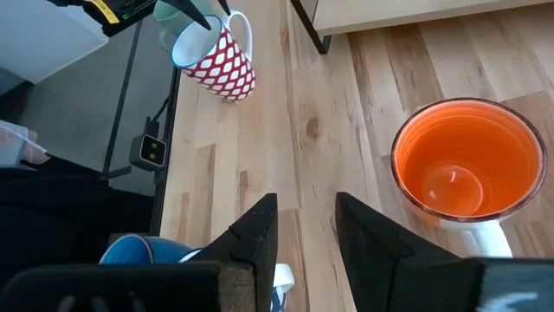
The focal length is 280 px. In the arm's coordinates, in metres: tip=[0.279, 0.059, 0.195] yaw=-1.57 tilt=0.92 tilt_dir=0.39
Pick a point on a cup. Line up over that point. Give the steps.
Cup: pixel (468, 159)
Spot straight below the gripper: (386, 260)
Gap right in the image ≈ 0.085 m
Gap up in the image ≈ 0.074 m
Image right, in the arm's axes = (cos(yaw), sin(yaw)) = (cos(-1.57), sin(-1.57)) = (0.001, -1.000)
Image up, in the arm's axes = (-sin(yaw), cos(yaw)) = (1.000, 0.001)
Move = gap right × image right + gap up × image up = 0.085 × (0.001, -1.000) + 0.074 × (1.000, 0.001) = (0.074, -0.085) m
Target = tip + move = (0.279, 0.059) + (0.074, -0.085) = (0.353, -0.026) m
Length of the move = √(0.074² + (-0.085)²) = 0.113 m
Lined up to begin with (within 0.02 m)? 0.113 ≥ 0.02, so no
